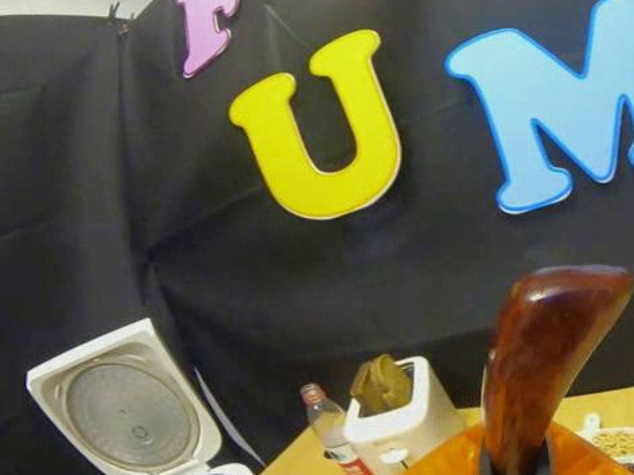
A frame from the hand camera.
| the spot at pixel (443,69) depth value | 58.3 centimeters |
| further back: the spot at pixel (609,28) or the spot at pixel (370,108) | the spot at pixel (370,108) |
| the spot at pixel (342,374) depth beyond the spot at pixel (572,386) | 28.8 centimeters |
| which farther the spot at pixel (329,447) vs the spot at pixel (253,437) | the spot at pixel (253,437) |
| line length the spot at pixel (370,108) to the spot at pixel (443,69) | 13.7 centimeters |
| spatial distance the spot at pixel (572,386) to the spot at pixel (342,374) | 44.9 centimeters |
